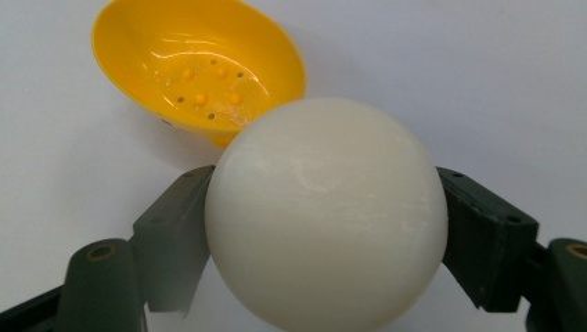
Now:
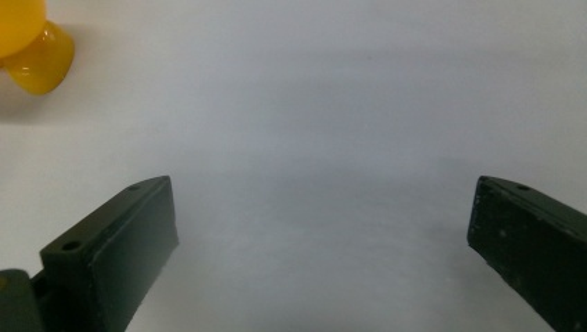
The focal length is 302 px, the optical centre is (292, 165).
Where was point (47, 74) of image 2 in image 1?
hidden
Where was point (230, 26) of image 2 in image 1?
[447, 153]
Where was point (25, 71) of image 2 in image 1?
hidden
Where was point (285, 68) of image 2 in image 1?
hidden
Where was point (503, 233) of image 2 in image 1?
on the gripper
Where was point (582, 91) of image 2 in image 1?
out of view
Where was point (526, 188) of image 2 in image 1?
on the gripper
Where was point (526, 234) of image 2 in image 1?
on the gripper
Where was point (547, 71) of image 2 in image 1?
out of view
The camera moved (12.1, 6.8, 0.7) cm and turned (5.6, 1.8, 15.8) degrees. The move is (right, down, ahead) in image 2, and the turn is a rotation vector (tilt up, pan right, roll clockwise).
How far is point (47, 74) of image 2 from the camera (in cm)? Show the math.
In image 1: hidden, so can't triangulate
Depth by eye ≈ 17.7 cm
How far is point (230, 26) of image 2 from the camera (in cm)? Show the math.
In image 1: (447, 153)
Lens distortion: small
With the camera's turn undone = (447, 153) rotated by (-5.6, -1.8, -15.8) degrees = (430, 142)
Parallax in x = 430 - 230 = 200 px
Pixels from centre = 430 - 292 = 138 px
Depth = (focal length * move right - pixels from centre * move ahead) / parallax = (302 * 12.1 - 138 * 0.7) / 200 = (3654.2 - 96.6) / 200 = 3557.6 / 200 = 17.8 cm
